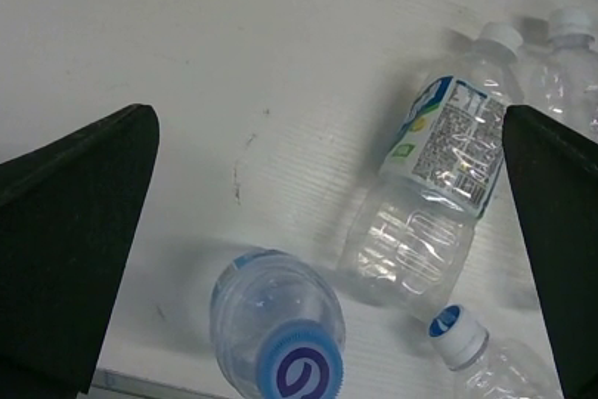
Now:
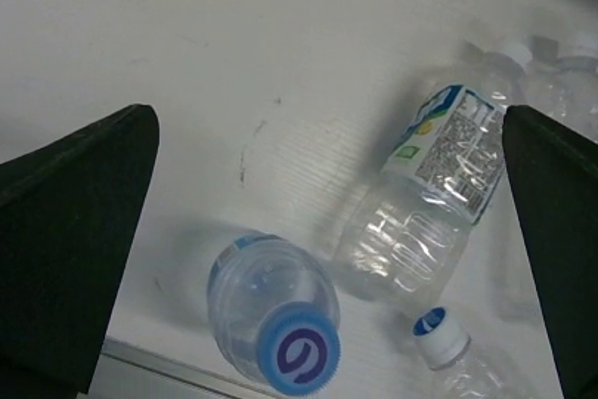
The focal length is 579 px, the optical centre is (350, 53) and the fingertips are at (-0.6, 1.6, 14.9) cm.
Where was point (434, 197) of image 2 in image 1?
[435, 194]
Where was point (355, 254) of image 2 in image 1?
[359, 261]
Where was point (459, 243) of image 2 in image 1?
[465, 238]
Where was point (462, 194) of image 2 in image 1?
[463, 188]
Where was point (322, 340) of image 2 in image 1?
[323, 358]
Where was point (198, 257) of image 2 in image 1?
[199, 280]
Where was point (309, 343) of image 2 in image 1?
[309, 362]
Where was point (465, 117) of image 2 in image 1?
[459, 109]
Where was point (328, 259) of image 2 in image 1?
[333, 268]
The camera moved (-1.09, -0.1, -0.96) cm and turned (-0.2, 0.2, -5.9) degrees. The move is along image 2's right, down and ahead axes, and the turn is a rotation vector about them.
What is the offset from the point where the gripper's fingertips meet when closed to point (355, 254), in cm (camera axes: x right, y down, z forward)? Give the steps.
Match in image 1: (359, 261)
Lens distortion: small
With the camera's turn undone = (359, 261) rotated by (0.2, -0.2, 5.9) degrees = (336, 258)
Shift in x = 336 - 355 = -19 px
Pixels from centre = 336 - 350 = -14 px
Depth = (focal length * move right - pixels from centre * move ahead) / shift = (579 * (-1.09) - (-14) * (-0.96)) / (-19) = (-631.11 - 13.44) / (-19) = -644.55 / (-19) = 33.9 cm
Right of the camera = (x - centre x) * depth / focal length = (355 - 350) * 33.9 / 579 = 0.3 cm
Down from the camera = (y - centre y) * depth / focal length = (254 - 53) * 33.9 / 579 = 11.8 cm
From the fingertips = (right, down, depth) - fingertips = (0.3, 11.8, 33.9) - (-0.6, 1.6, 14.9) = (0.9, 10.2, 19.0) cm
Between the fingers? no
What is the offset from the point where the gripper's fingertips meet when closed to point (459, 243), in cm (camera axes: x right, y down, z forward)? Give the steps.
Match in image 1: (465, 238)
Lens distortion: small
With the camera's turn undone = (465, 238) rotated by (0.2, -0.2, 5.9) degrees = (443, 246)
Shift in x = 443 - 459 = -16 px
Pixels from centre = 443 - 350 = 93 px
Depth = (focal length * move right - pixels from centre * move ahead) / shift = (579 * (-1.09) - 93 * (-0.96)) / (-16) = (-631.11 - (-89.28)) / (-16) = -541.83 / (-16) = 33.9 cm
Right of the camera = (x - centre x) * depth / focal length = (459 - 350) * 33.9 / 579 = 6.4 cm
Down from the camera = (y - centre y) * depth / focal length = (243 - 53) * 33.9 / 579 = 11.1 cm
From the fingertips = (right, down, depth) - fingertips = (6.4, 11.1, 33.9) - (-0.6, 1.6, 14.9) = (7.0, 9.5, 19.0) cm
Between the fingers? no
